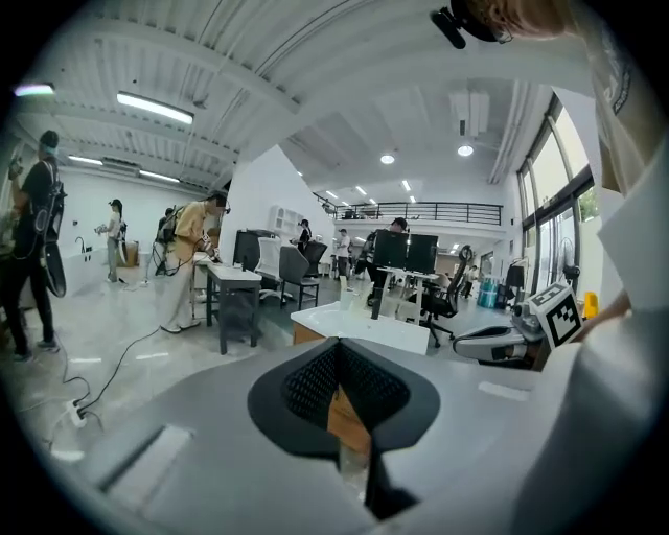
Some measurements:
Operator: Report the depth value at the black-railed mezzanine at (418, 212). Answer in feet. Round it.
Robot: 20
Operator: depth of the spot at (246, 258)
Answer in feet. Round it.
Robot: 5
